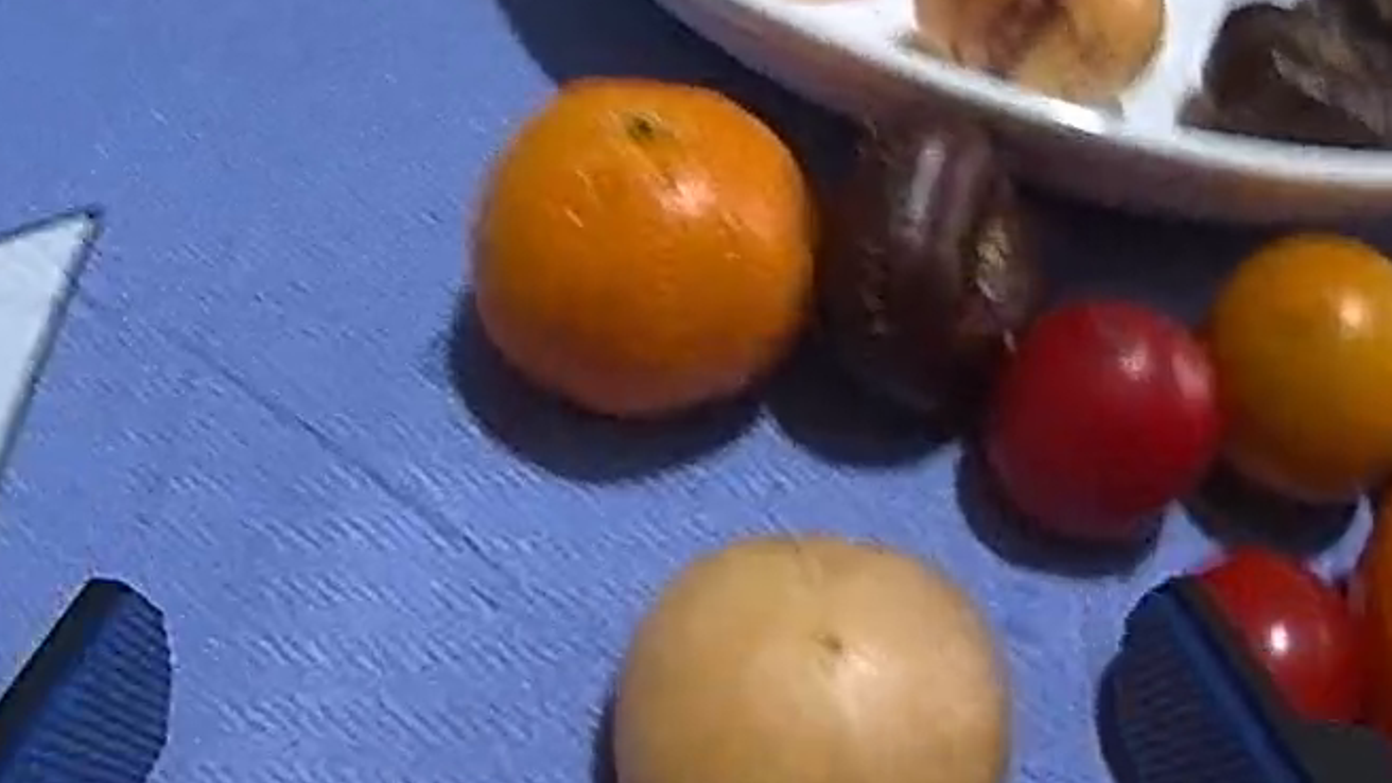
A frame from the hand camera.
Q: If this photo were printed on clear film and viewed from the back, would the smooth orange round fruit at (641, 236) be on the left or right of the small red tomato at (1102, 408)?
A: right
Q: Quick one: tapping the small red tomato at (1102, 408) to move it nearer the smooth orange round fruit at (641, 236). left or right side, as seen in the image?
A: right
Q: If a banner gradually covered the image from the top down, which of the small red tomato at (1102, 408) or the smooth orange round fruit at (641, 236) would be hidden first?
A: the smooth orange round fruit
